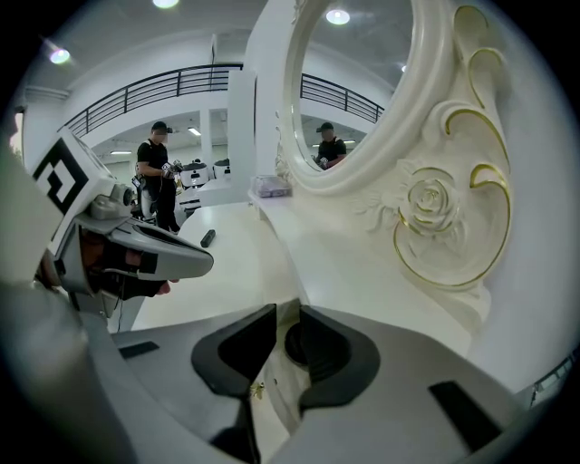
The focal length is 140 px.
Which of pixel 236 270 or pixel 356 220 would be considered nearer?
pixel 356 220

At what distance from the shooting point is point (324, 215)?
11.49 inches

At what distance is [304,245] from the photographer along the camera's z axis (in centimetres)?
20.1

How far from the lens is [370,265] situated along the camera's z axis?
0.165 m

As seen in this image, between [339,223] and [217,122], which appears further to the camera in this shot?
[217,122]

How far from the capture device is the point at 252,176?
126.9 centimetres

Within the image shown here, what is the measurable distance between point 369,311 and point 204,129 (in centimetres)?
362.5

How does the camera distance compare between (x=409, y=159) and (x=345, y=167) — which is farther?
(x=345, y=167)

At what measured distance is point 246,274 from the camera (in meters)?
0.267

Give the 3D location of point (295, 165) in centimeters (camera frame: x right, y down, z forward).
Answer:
(1.6, -20.7, 36.1)

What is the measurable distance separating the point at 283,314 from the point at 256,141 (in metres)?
1.414

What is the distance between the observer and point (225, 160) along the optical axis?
227.4cm

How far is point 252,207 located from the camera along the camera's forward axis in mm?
543

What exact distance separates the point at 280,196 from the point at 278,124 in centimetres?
28.1

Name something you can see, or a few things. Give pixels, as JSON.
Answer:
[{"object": "open drawer", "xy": [269, 372]}]

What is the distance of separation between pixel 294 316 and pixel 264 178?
40.3 centimetres

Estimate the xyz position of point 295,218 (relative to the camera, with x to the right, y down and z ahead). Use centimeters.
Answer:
(1.2, -4.1, 29.1)

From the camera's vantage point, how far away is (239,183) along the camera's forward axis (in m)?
1.262
